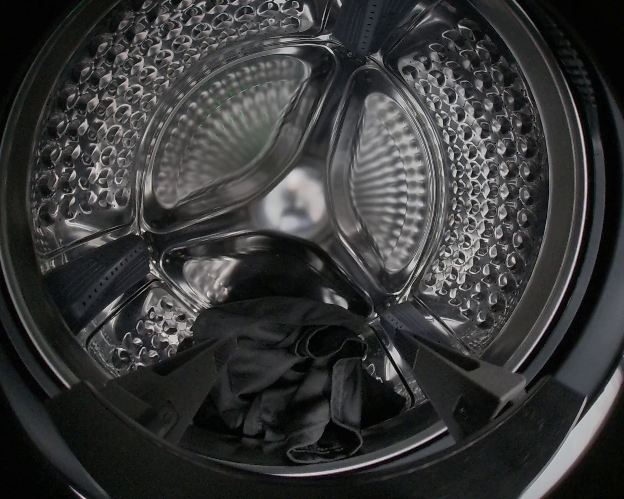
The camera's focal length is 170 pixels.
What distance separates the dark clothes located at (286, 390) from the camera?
12.6cm

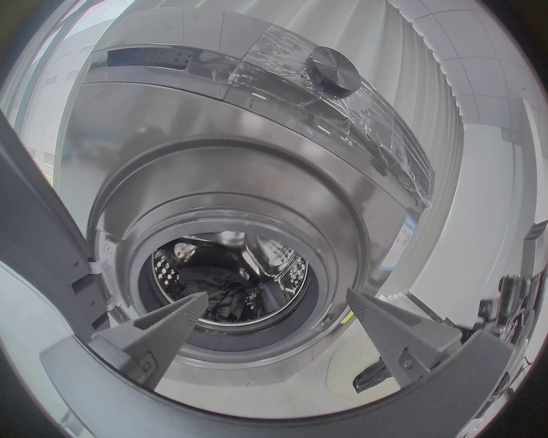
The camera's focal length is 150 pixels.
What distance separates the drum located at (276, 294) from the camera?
45.9cm

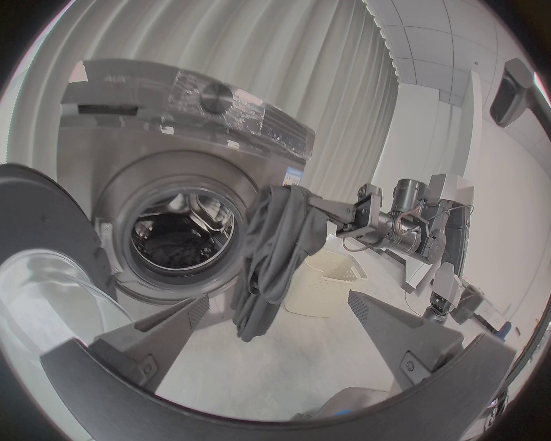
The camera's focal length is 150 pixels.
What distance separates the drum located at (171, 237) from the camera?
51.0cm

